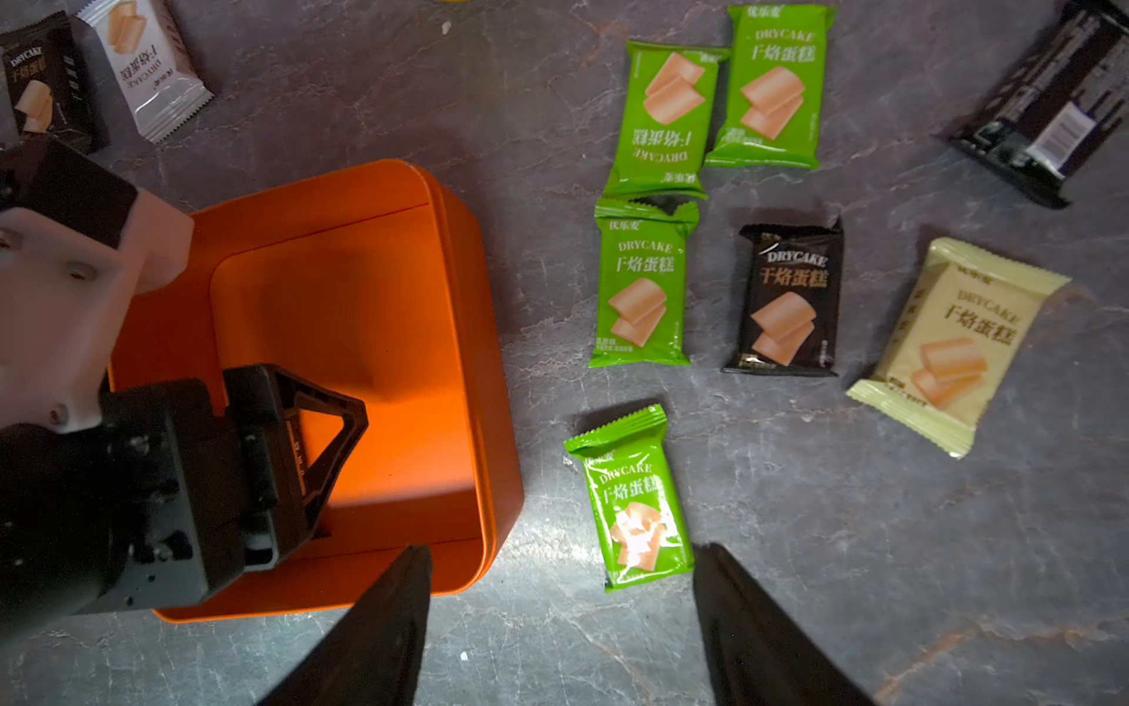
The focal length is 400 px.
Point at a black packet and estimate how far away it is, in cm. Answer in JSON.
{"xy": [797, 253], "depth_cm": 18.8}
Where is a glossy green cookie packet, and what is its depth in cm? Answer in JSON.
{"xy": [672, 86], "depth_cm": 20.1}
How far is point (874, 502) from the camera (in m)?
0.20
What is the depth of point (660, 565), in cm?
20.2
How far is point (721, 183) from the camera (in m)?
0.21
